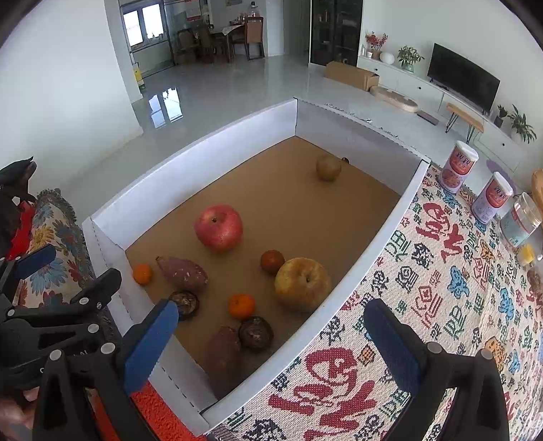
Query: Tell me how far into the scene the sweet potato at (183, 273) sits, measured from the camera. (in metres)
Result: 0.240 m
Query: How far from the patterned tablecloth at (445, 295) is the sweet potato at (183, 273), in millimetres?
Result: 393 mm
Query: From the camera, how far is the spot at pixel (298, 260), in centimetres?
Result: 23.9 cm
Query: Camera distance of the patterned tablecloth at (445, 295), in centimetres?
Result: 26.0 cm
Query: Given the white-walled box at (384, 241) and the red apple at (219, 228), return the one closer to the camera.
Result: the white-walled box
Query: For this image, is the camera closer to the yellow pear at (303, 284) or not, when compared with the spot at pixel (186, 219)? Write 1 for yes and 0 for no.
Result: 1
